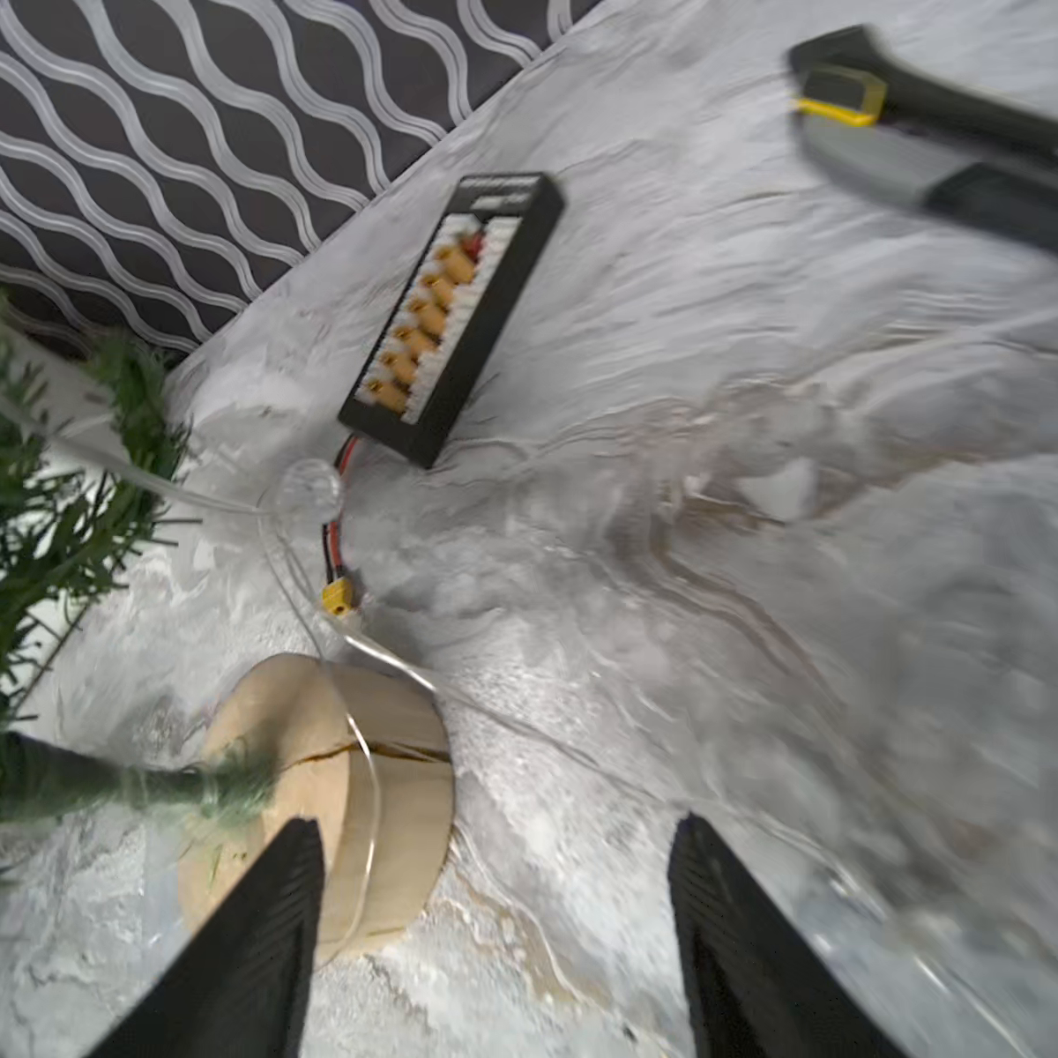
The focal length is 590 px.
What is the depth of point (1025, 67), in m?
0.18
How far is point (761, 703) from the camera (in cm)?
16.5
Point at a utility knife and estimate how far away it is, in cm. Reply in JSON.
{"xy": [1057, 175], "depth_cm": 15.3}
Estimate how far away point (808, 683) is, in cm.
15.9
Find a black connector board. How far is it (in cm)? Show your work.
Pixel: (454, 311)
Endpoints: (383, 445), (521, 173)
Size in pixels = √((521 − 383)² + (445 − 173)²) = 305 px
Real size ≈ 14.2 cm
Depth = focal length × real size ÷ size in pixels = 590 × 14.2 ÷ 305 = 27.5 cm
